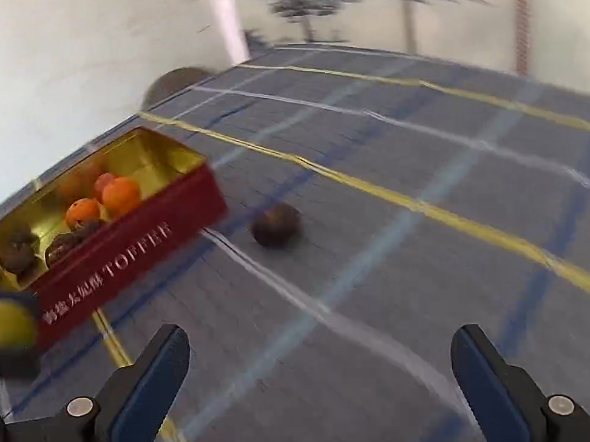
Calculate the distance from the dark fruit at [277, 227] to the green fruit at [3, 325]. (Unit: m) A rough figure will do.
0.18 m
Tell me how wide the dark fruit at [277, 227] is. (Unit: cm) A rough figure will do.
3 cm
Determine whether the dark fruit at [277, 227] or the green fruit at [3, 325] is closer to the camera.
the green fruit
